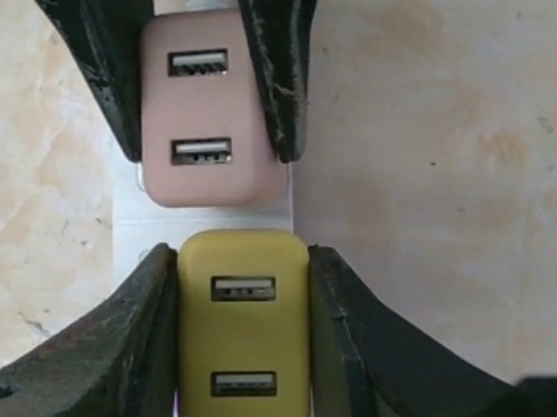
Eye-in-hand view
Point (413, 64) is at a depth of 21.2 centimeters.
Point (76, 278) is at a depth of 21.9 centimeters.
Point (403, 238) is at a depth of 21.5 centimeters.
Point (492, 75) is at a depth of 21.1 centimeters.
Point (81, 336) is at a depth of 9.4 centimeters.
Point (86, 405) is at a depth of 6.9 centimeters.
